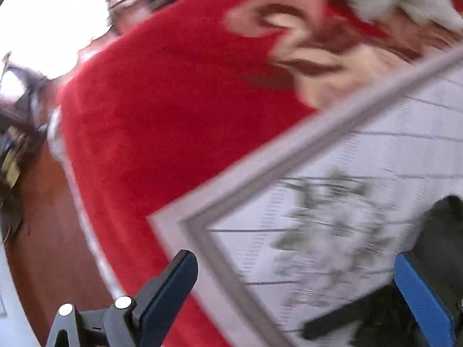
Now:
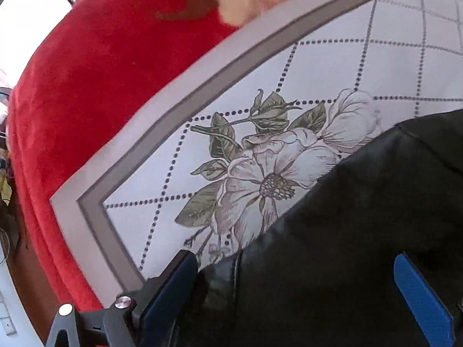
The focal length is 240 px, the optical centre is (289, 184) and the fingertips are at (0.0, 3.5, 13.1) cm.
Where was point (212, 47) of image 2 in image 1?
[296, 122]
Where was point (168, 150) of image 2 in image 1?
[267, 197]
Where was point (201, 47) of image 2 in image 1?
[287, 119]
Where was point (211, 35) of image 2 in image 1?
[294, 110]
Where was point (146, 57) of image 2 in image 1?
[238, 113]
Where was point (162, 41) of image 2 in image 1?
[252, 103]
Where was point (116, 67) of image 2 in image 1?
[211, 115]
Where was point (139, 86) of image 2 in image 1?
[235, 139]
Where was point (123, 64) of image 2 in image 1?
[217, 114]
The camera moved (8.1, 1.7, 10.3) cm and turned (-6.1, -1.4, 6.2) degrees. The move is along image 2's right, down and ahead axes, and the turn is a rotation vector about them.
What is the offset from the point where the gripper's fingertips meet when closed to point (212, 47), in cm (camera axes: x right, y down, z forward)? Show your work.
Match in image 1: (296, 122)
Lens distortion: too large to triangulate
Depth by eye ≈ 19.9 cm
Right of the camera ≈ -7.6 cm
Down from the camera ≈ -13.4 cm
From the fingertips = (right, down, depth) - fingertips = (-7.6, -13.4, 19.9) - (0.0, 3.5, 13.1) = (-7.6, -16.9, 6.8) cm
Would the fingertips close on that exact spot? no
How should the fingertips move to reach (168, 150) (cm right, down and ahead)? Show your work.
Match in image 1: (267, 197)
Lens distortion: too large to triangulate
Depth by eye ≈ 17.3 cm
Right of the camera ≈ -9.7 cm
Down from the camera ≈ -2.7 cm
From the fingertips = (right, down, depth) - fingertips = (-9.7, -2.7, 17.3) - (0.0, 3.5, 13.1) = (-9.7, -6.2, 4.2) cm
Would the fingertips close on that exact spot? no
